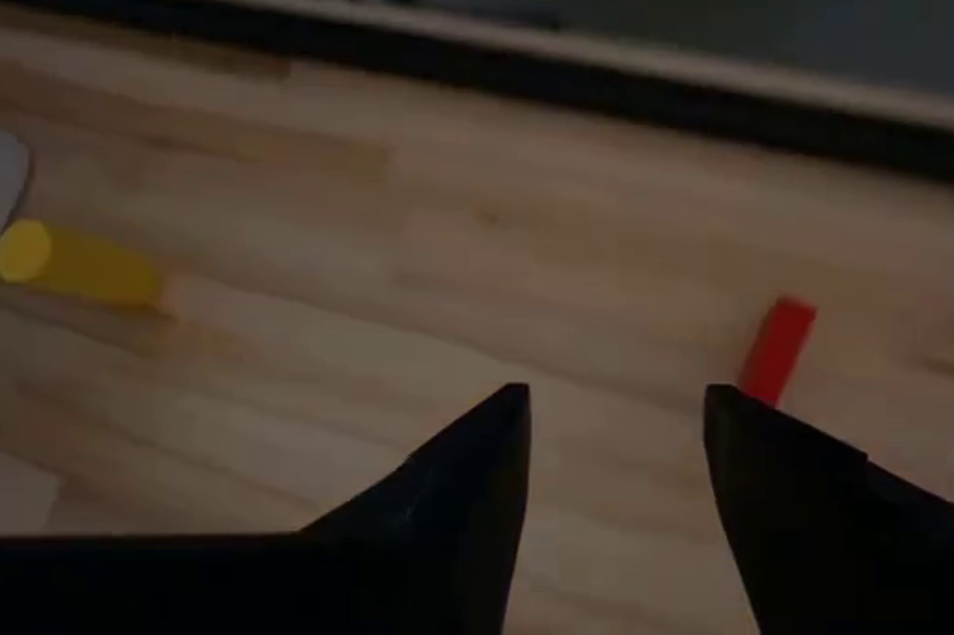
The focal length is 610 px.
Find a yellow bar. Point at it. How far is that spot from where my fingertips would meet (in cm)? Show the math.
Where the fingertips would meet: pixel (623, 405), depth ≈ 10.9 cm
Yellow bar: pixel (75, 261), depth ≈ 28.0 cm
Forward = object depth − fingertip depth = 28.0 − 10.9 = 17.1 cm
Right of the fingertips ≈ -23.9 cm
Down from the fingertips ≈ -3.7 cm
Total distance = √(forward² + right² + down²) = √(17.1² + (-23.9)² + (-3.7)²) = 29.6 cm
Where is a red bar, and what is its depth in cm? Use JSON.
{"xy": [779, 349], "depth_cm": 24.5}
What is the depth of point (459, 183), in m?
0.307
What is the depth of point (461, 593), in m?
0.062
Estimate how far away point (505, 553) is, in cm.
8.4
